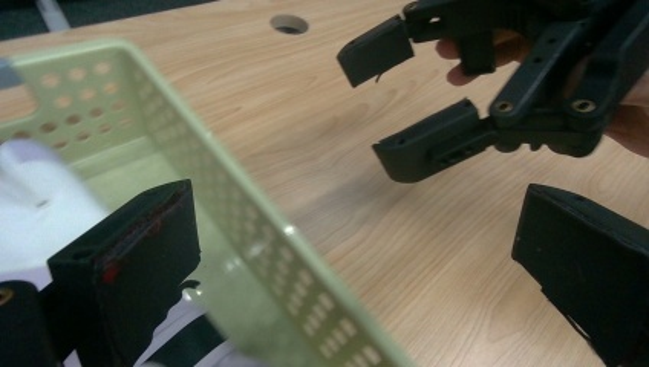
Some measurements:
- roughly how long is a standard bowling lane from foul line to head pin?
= It's 60 feet, or about 18.3 metres.
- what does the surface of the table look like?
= It's light brown with a streaky wood grain.
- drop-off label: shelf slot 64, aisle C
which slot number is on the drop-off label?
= Slot 64
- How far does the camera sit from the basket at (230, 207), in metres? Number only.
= 0.200
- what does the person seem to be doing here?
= Using two hand-held grippers around a basket
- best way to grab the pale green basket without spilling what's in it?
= By the rim, keeping it level
